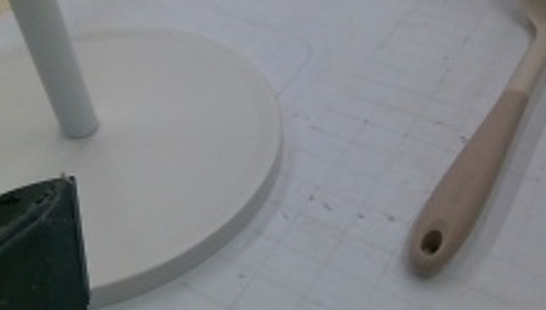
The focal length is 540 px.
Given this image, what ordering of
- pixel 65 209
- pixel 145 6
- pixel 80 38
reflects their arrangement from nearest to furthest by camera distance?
pixel 65 209, pixel 80 38, pixel 145 6

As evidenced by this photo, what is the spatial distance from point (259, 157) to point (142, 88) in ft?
0.302

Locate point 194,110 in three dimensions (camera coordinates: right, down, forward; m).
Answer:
(-0.043, -0.024, 0.300)

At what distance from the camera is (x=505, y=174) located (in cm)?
27.3

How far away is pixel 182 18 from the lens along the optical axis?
399mm

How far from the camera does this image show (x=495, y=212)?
10.00 inches

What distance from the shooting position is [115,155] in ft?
0.898

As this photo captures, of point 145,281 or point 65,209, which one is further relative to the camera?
point 145,281

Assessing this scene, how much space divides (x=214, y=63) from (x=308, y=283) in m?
0.163

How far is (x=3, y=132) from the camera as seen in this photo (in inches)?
11.34

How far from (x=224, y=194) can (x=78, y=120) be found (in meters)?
0.088

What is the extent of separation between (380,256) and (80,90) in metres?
0.166

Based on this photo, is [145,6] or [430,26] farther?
[145,6]

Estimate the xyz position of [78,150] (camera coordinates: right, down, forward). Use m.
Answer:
(-0.099, -0.002, 0.277)

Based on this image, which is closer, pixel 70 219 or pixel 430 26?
pixel 70 219

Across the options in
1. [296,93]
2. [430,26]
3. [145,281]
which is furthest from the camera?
[430,26]

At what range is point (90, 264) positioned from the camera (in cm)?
22.4

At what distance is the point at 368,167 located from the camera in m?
0.279

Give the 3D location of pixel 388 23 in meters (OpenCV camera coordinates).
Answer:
(0.083, -0.095, 0.390)

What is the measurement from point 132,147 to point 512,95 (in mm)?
207

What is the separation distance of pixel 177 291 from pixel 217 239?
0.028 metres

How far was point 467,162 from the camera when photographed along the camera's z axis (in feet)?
0.851

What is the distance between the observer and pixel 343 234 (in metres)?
0.246
